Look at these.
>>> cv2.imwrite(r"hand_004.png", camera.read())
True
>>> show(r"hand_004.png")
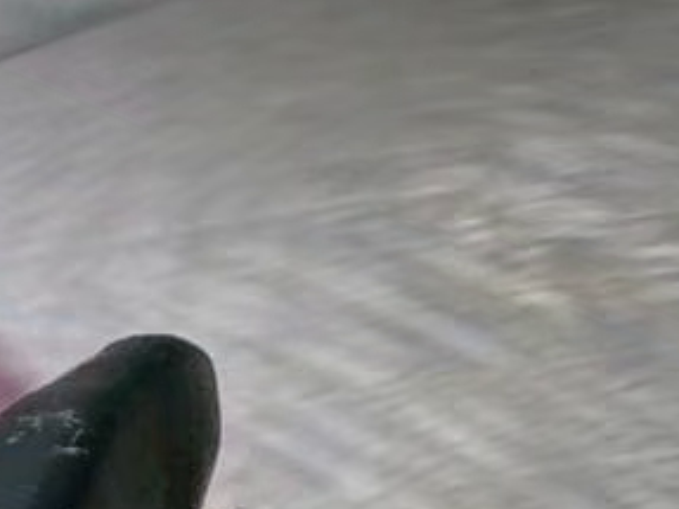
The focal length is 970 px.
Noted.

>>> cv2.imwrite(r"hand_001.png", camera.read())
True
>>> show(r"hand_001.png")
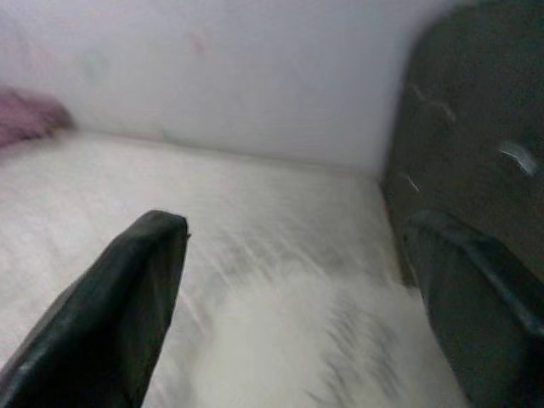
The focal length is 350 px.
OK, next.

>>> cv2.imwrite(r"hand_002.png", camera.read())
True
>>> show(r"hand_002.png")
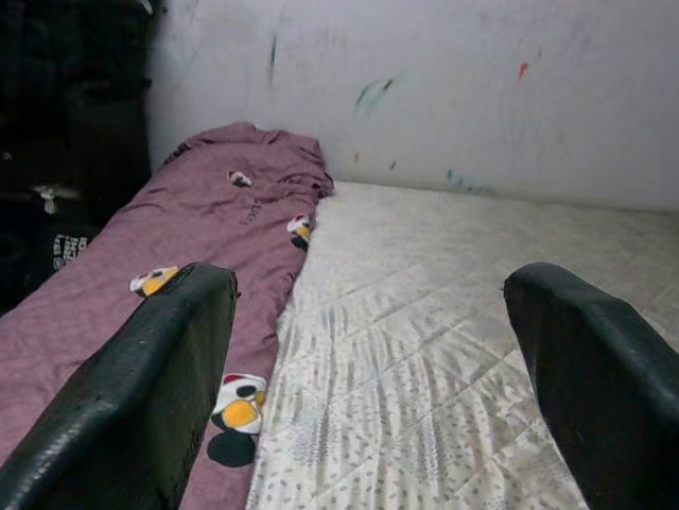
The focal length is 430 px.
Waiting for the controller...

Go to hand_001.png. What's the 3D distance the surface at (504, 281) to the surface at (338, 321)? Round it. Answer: Approximately 36 centimetres.
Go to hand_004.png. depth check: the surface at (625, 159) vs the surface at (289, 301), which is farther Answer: The surface at (625, 159).
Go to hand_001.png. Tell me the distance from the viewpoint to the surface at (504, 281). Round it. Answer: Approximately 7 centimetres.
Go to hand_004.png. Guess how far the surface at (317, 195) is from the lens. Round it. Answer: Approximately 90 centimetres.
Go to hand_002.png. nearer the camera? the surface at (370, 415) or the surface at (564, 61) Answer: The surface at (370, 415).
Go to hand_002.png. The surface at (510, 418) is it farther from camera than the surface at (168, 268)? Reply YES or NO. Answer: NO.
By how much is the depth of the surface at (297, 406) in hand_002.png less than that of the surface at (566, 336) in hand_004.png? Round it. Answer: 9 centimetres.
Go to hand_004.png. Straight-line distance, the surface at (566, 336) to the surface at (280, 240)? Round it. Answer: Approximately 29 centimetres.
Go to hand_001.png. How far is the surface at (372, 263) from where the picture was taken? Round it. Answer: Approximately 78 centimetres.
